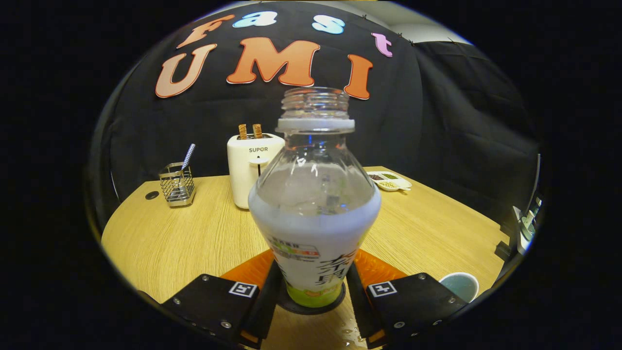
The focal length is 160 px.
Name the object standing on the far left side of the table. It is a small metal wire basket with a utensil in it.
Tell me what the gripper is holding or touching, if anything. The gripper has a clear plastic bottle with a pale label between its fingers.
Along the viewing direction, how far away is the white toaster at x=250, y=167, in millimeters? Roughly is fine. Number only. 249
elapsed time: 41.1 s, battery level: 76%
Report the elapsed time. 41.1 s
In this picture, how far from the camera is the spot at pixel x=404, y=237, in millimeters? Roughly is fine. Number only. 255
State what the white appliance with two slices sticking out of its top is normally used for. It is normally used for toasting bread.
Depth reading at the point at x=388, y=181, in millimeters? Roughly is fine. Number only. 516
